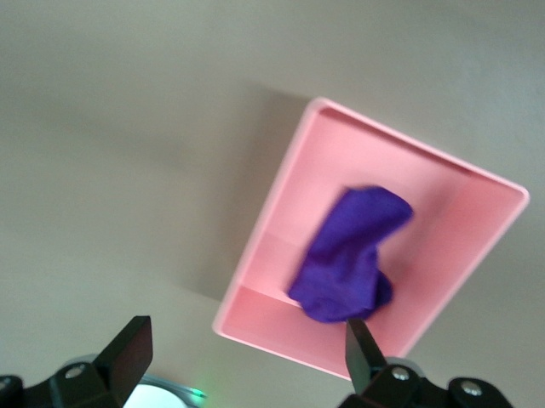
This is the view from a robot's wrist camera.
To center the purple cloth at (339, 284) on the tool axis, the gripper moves 105 mm right and 86 mm down.
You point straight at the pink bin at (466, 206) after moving 253 mm right and 30 mm up.
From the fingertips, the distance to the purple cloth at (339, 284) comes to 321 mm.
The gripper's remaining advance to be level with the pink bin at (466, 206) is 248 mm.
